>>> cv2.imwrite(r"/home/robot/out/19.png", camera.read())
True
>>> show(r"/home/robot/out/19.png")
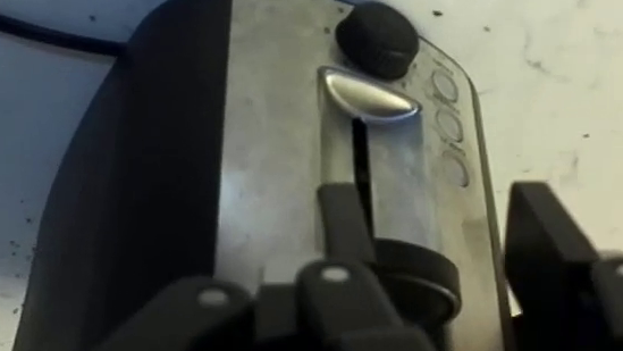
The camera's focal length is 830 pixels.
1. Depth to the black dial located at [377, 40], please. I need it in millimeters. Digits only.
278
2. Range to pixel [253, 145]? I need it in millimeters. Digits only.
246
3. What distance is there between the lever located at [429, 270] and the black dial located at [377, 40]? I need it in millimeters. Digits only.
91
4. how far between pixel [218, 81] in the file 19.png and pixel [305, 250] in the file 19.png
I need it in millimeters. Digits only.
68
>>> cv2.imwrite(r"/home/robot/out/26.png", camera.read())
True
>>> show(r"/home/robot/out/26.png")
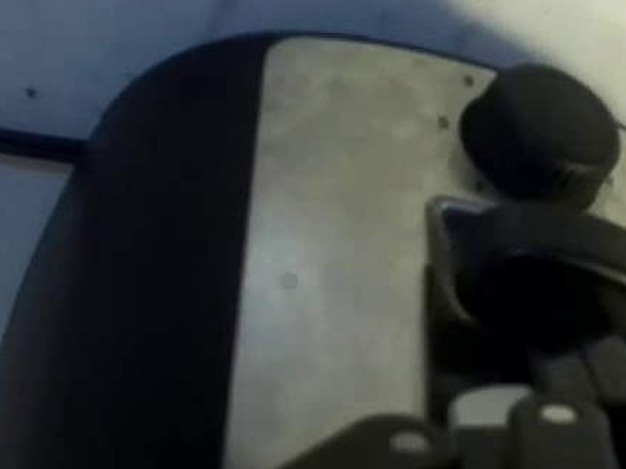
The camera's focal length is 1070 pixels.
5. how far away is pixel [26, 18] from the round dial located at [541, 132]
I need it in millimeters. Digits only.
114
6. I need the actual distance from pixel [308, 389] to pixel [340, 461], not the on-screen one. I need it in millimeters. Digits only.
37
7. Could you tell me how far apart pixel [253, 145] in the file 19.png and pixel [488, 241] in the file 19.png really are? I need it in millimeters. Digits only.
86
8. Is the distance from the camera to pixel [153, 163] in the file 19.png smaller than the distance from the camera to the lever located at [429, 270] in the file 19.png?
No.
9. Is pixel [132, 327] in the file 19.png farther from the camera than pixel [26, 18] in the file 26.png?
No.
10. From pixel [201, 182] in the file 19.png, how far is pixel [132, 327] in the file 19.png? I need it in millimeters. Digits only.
126
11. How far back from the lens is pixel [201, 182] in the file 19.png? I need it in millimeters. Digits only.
239
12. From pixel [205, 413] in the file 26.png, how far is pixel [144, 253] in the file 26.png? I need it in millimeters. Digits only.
39
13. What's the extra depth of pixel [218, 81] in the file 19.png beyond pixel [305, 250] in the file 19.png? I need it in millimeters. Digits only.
36
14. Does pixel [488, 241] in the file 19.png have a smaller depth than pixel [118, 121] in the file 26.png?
No.
